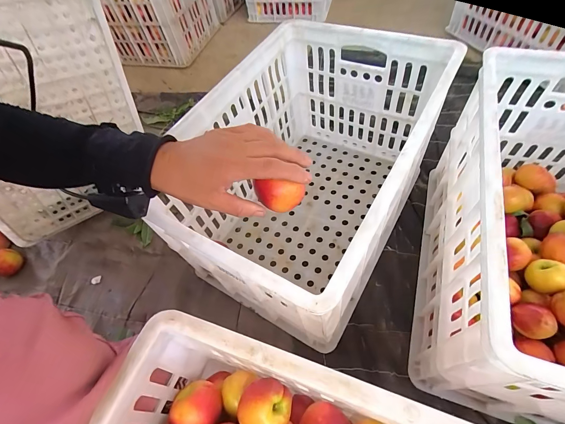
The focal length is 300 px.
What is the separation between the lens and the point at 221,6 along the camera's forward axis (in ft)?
3.921

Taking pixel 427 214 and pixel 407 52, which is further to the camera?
pixel 427 214

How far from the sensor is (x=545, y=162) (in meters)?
0.607

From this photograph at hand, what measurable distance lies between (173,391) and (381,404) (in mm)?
241

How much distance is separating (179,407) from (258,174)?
267mm

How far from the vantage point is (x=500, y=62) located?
483 mm

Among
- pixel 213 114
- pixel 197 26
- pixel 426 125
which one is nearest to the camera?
pixel 426 125

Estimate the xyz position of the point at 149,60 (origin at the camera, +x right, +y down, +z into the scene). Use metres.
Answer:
(-0.481, -0.546, 1.066)

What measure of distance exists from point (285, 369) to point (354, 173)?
56.1 centimetres

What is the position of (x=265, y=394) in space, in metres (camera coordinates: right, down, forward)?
(-0.018, 0.190, 0.307)

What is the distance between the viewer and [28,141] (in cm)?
30.3

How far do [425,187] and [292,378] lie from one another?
615mm

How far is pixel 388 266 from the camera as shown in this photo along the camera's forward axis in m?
0.613

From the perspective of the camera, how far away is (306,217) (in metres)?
0.694

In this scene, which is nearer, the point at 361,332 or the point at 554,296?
the point at 554,296

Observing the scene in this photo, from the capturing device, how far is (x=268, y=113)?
65.7 cm

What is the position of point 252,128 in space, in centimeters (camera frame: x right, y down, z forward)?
(-3.1, -8.8, 31.1)

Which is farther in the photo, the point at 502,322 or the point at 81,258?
the point at 81,258

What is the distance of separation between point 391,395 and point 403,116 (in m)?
0.560

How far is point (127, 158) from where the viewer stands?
0.289 m

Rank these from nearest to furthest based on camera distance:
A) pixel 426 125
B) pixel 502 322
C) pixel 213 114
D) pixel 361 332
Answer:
pixel 502 322
pixel 426 125
pixel 213 114
pixel 361 332

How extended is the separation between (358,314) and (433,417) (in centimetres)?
34.3

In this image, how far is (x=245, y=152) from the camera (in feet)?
0.938
